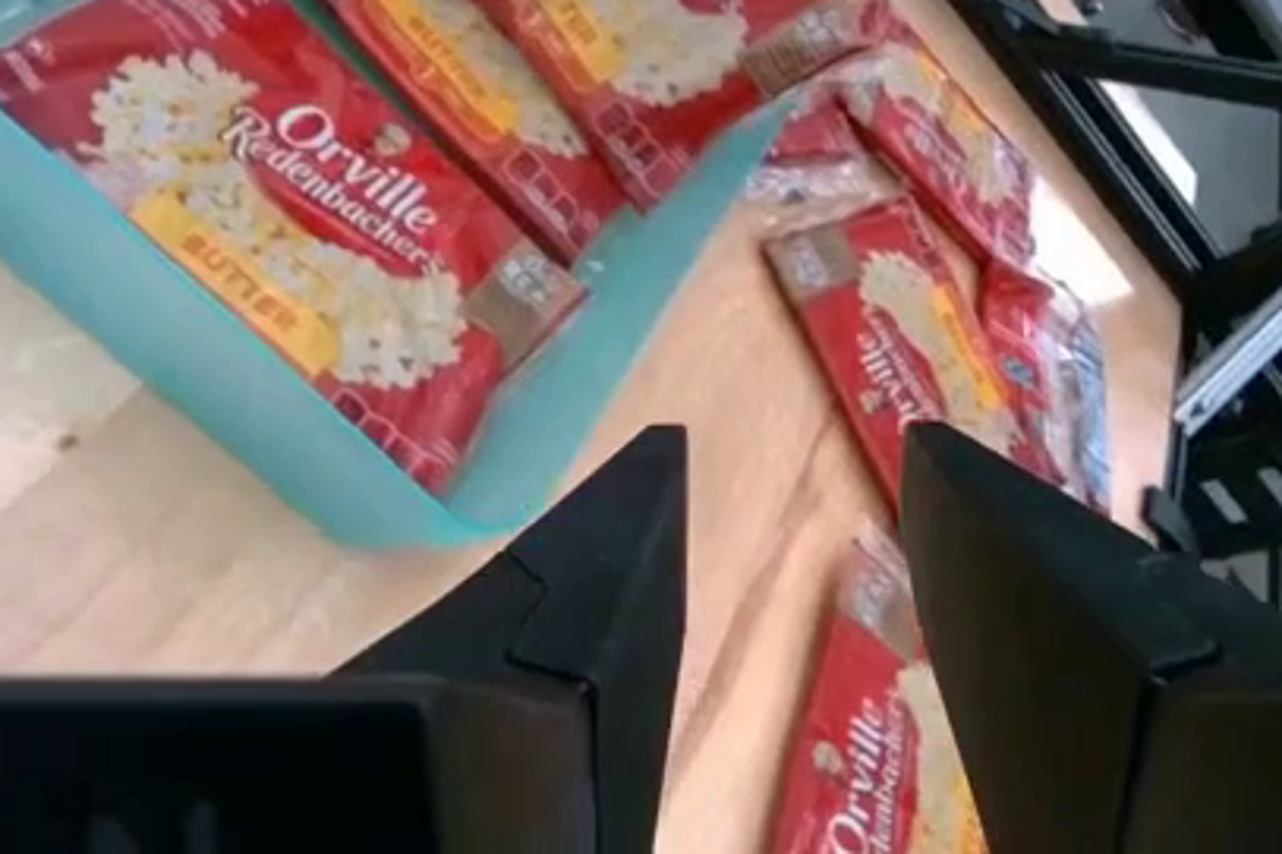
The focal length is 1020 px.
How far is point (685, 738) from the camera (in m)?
0.319
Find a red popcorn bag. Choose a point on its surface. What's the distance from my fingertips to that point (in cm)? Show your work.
Where the fingertips would meet: pixel (799, 475), depth ~ 11.0 cm
Red popcorn bag: pixel (174, 83), depth ~ 27.4 cm
Forward = object depth - fingertip depth = 27.4 - 11.0 = 16.4 cm
Right of the fingertips ~ -15.3 cm
Down from the fingertips ~ -7.7 cm
Straight-line distance = sqrt(forward**2 + right**2 + down**2) = sqrt(16.4**2 + (-15.3)**2 + (-7.7)**2) = 23.7 cm
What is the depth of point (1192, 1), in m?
0.954
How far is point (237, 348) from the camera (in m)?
0.226
